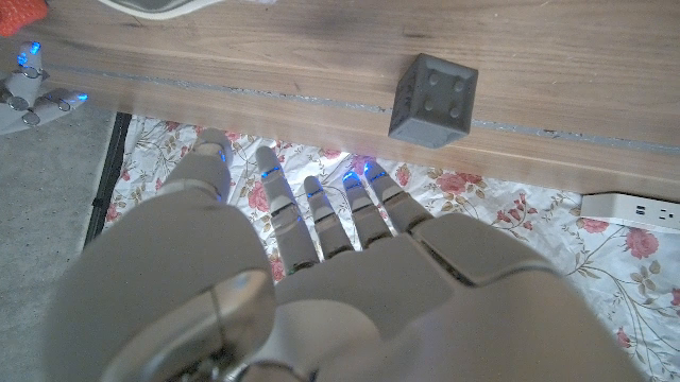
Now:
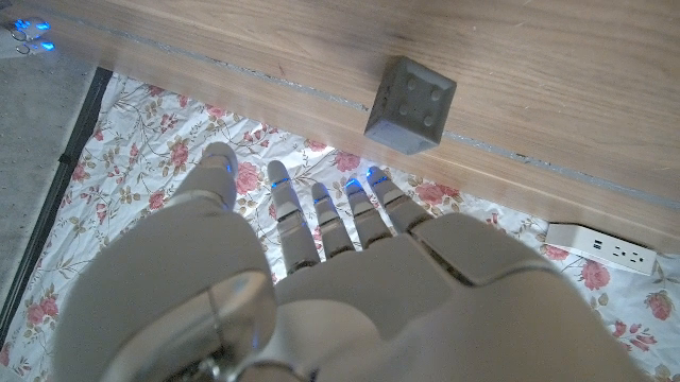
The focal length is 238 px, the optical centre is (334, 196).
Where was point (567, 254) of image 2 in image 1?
[607, 224]
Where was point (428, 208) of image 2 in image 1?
[452, 198]
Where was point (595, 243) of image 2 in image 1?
[637, 209]
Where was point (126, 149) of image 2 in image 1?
[152, 184]
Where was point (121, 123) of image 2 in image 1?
[145, 161]
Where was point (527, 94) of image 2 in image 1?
[554, 70]
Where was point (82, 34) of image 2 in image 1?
[105, 85]
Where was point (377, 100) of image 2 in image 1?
[398, 100]
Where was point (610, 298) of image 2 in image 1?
[662, 265]
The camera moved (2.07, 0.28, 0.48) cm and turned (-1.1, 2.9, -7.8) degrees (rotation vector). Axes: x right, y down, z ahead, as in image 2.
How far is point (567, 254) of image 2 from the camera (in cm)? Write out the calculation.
In image 1: (607, 224)
Lens distortion: small
Without the rotation = (607, 224) rotated by (1.1, -2.9, 7.8) degrees = (574, 252)
Shift in x = 574 - 567 = 7 px, too small to triangulate
Estimated depth: about 50.7 cm
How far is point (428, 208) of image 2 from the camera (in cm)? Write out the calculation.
In image 1: (452, 198)
Lens distortion: small
Without the rotation = (452, 198) rotated by (1.1, -2.9, 7.8) degrees = (436, 208)
Shift in x = 436 - 428 = 8 px, too small to triangulate
Estimated depth: about 53.3 cm
